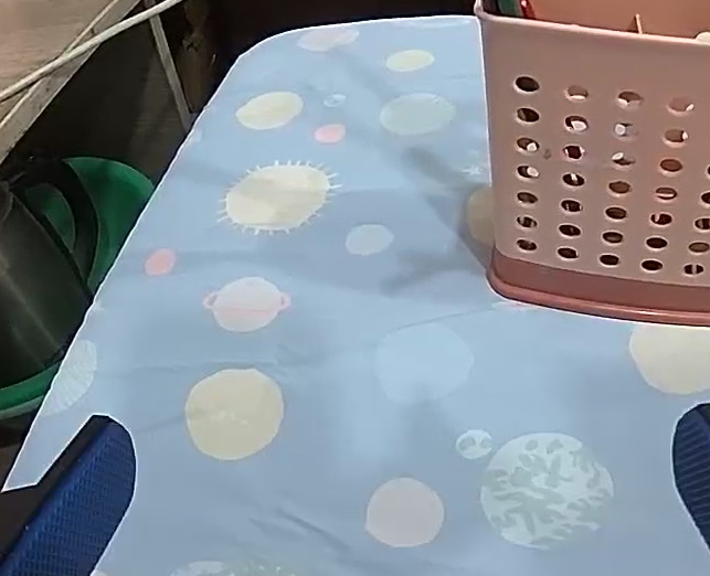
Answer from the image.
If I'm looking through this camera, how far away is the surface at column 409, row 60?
Estimated at 47.3 centimeters.
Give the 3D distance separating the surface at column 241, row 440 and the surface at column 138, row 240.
Best guess: 15.7 centimeters.
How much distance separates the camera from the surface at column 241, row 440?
Somewhere near 29.0 centimeters.
